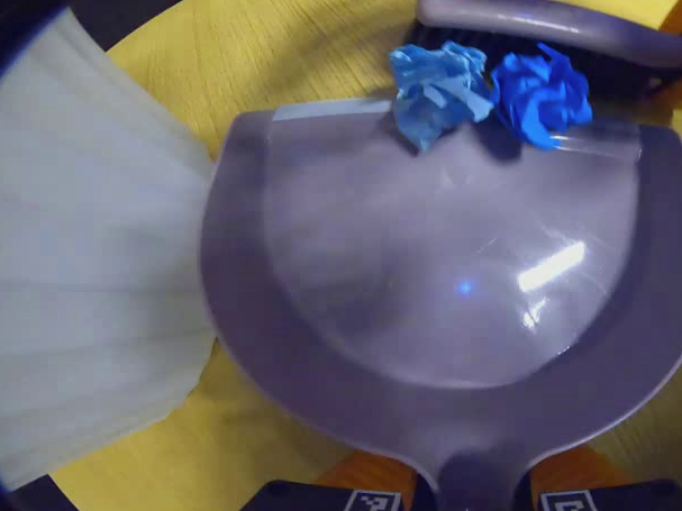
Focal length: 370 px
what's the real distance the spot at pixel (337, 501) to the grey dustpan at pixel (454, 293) 10.0 centimetres
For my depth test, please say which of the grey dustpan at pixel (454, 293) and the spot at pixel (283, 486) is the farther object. the grey dustpan at pixel (454, 293)
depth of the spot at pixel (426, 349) 13.9 centimetres
